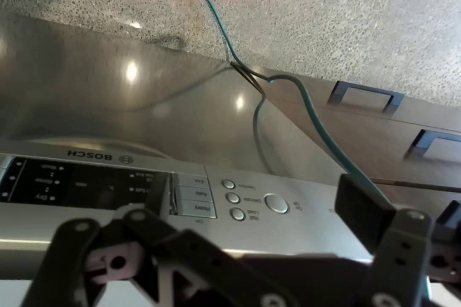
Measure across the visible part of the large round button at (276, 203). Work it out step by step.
True size ≈ 2.1 cm
Edges: (268, 195), (285, 212)
Size in pixels = √((285 − 268)² + (212 − 195)²) = 24 px
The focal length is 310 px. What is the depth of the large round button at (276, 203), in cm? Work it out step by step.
Distance = focal length × true size ÷ size in pixels = 310 × 2.1 ÷ 24 = 27.1 cm
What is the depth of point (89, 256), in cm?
9.4
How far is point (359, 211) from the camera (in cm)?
13.9
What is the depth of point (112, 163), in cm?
24.9
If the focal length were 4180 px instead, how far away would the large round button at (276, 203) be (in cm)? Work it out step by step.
Distance = focal length × true size ÷ size in pixels = 4180 × 2.1 ÷ 24 = 365.8 cm
